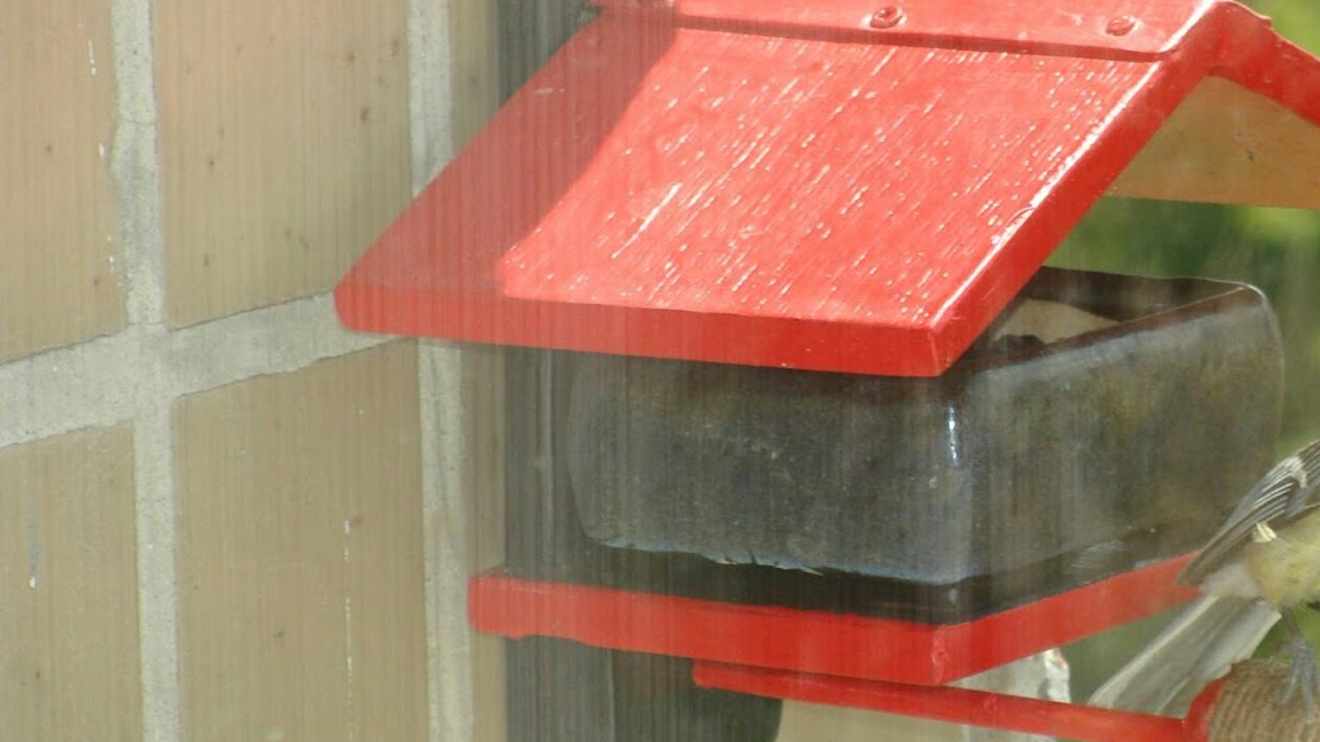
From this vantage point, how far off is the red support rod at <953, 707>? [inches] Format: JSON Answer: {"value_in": 35.9}
